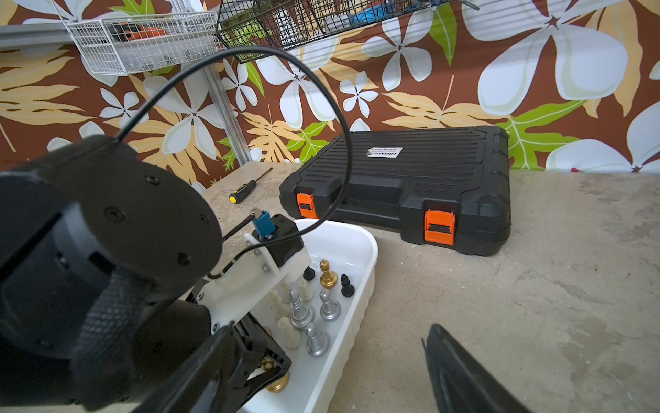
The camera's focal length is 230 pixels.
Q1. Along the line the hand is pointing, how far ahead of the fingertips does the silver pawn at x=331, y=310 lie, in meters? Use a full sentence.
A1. In the pointing direction, the distance still to close between the jaws and the silver pawn at x=331, y=310 is 0.138 meters.

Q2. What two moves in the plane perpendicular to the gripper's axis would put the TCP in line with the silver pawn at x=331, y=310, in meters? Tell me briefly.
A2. Shift 0.002 meters right and 0.146 meters down.

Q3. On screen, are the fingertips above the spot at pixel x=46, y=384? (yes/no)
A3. Yes.

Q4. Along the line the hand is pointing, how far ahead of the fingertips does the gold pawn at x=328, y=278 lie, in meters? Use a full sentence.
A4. In the pointing direction, the distance still to close between the jaws and the gold pawn at x=328, y=278 is 0.182 meters.

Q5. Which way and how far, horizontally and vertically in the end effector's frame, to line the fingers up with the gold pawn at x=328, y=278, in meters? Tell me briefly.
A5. Move 0.001 meters left and 0.139 meters down.

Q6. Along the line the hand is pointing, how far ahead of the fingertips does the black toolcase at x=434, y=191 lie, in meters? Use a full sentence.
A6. In the pointing direction, the distance still to close between the jaws and the black toolcase at x=434, y=191 is 0.230 meters.

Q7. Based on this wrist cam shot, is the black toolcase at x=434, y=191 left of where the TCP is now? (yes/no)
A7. No

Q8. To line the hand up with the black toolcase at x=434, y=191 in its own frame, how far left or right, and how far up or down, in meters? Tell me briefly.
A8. Shift 0.142 meters right and 0.037 meters down.

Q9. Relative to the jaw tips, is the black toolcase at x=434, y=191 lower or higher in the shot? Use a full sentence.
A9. The black toolcase at x=434, y=191 is higher in the shot.

